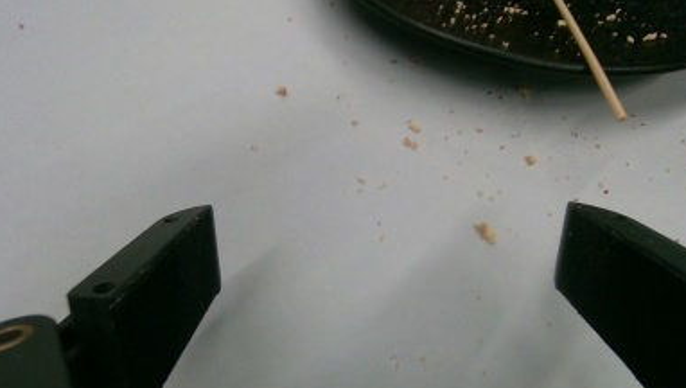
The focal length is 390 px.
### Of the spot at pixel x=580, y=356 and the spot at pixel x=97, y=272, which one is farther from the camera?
The spot at pixel x=580, y=356.

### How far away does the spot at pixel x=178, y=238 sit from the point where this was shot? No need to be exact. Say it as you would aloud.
Three inches.

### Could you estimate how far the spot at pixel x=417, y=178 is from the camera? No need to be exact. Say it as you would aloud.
Five inches.

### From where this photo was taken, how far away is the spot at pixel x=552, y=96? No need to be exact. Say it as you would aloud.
Six inches.

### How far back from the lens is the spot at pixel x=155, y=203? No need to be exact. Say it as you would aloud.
Five inches.

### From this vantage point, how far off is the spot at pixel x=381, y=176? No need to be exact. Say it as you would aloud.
Five inches.

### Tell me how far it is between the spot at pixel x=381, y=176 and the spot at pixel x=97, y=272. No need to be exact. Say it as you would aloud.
Four inches.

